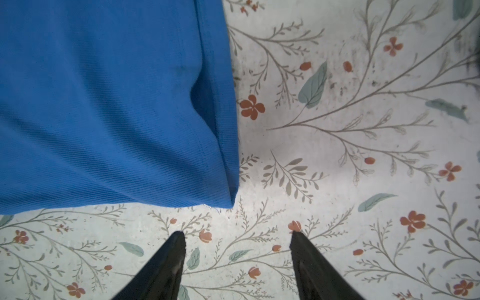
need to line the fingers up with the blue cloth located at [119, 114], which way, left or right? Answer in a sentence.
The blue cloth located at [119, 114] is positioned to the gripper's left.
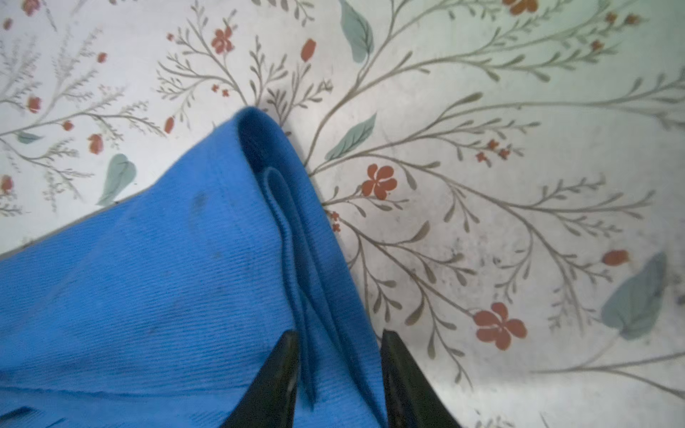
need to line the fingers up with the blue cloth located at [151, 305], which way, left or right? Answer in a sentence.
The blue cloth located at [151, 305] is positioned to the gripper's left.
